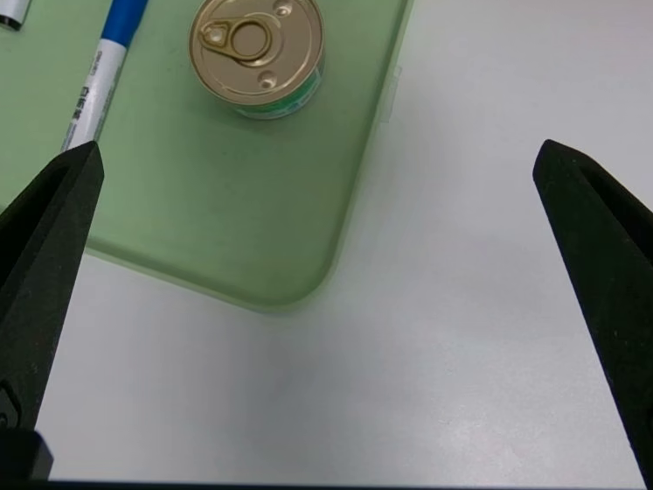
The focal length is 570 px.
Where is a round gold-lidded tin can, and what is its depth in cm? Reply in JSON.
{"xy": [257, 45], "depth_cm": 27.3}
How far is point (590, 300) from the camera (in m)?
0.10
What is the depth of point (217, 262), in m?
0.30
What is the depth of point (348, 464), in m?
0.27
